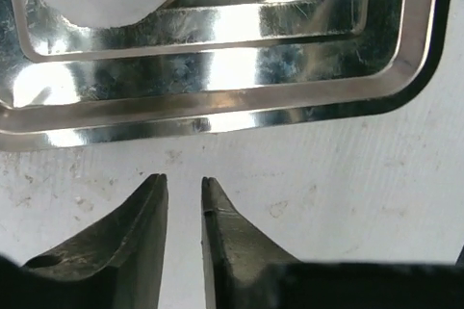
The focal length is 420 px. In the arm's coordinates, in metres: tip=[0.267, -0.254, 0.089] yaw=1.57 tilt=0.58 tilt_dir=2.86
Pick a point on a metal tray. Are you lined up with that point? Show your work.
Metal tray: pixel (285, 41)
Where the gripper would land: (167, 117)
Offset right in the image ~ 0.063 m
Offset up in the image ~ 0.037 m
Image right, in the arm's axes = (cos(yaw), sin(yaw)) = (cos(1.57), sin(1.57)) = (0.001, 1.000)
Image up, in the arm's axes = (-sin(yaw), cos(yaw)) = (-1.000, 0.001)
Move = offset right * image right + offset up * image up = 0.063 * (0.001, 1.000) + 0.037 * (-1.000, 0.001) = (-0.037, 0.063) m
Goal = tip + move = (0.267, -0.254) + (-0.037, 0.063) = (0.230, -0.191) m
Length of the move = sqrt((-0.037)**2 + 0.063**2) = 0.073 m
Lined up (within 0.02 m)? 0.073 >= 0.02, so no
